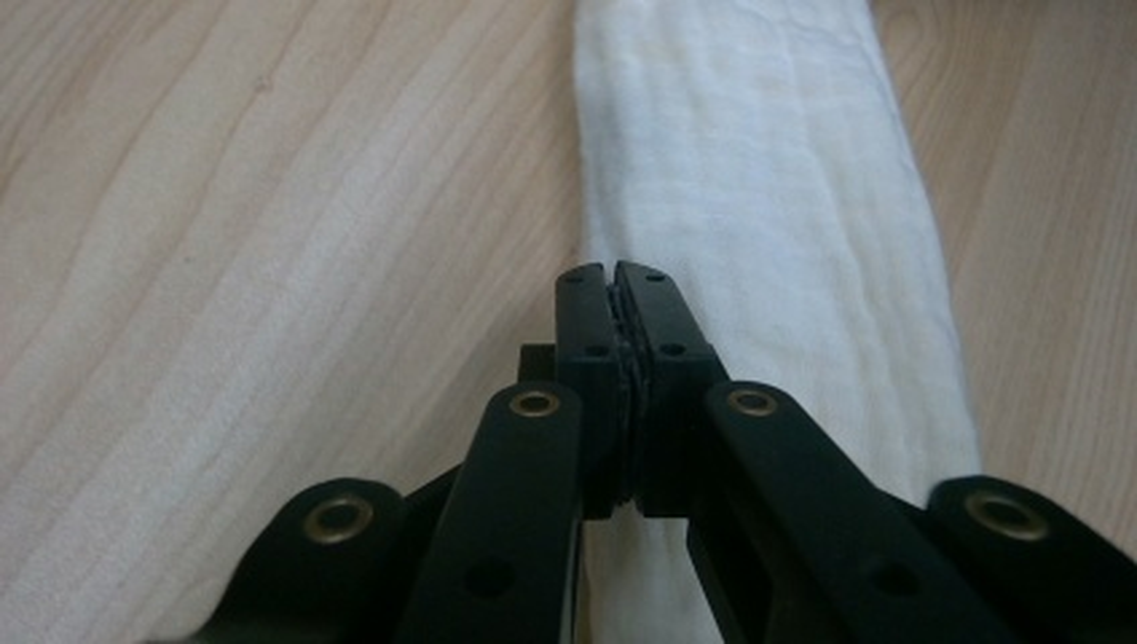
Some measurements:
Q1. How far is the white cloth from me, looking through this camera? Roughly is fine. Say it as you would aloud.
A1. five inches

